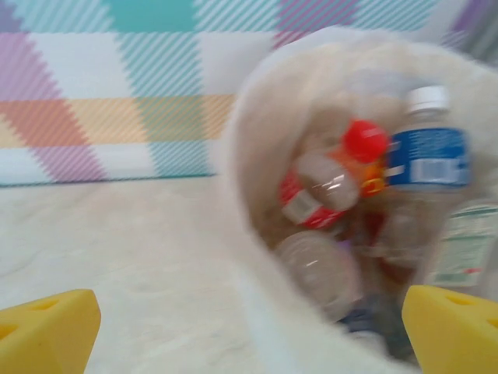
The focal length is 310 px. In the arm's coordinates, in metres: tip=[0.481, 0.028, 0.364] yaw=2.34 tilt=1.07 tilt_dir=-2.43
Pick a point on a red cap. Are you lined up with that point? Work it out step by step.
Red cap: at (366, 140)
Where the gripper would land if lowered vertically: below the image
Offset right in the image ≈ 0.102 m
Offset up in the image ≈ 0.145 m
Image right, in the arm's axes = (cos(yaw), sin(yaw)) = (cos(2.34), sin(2.34)) = (-0.696, 0.718)
Image up, in the arm's axes = (-sin(yaw), cos(yaw)) = (-0.718, -0.696)
Move = offset right · image right + offset up · image up = 0.102 · (-0.696, 0.718) + 0.145 · (-0.718, -0.696) = (-0.175, -0.028) m
New position = tip + move = (0.481, 0.028) + (-0.175, -0.028) = (0.306, 0.000) m
Distance to move = √((-0.175)² + (-0.028)²) = 0.177 m
Lined up (within 0.02 m)? 0.177 ≥ 0.02, so no
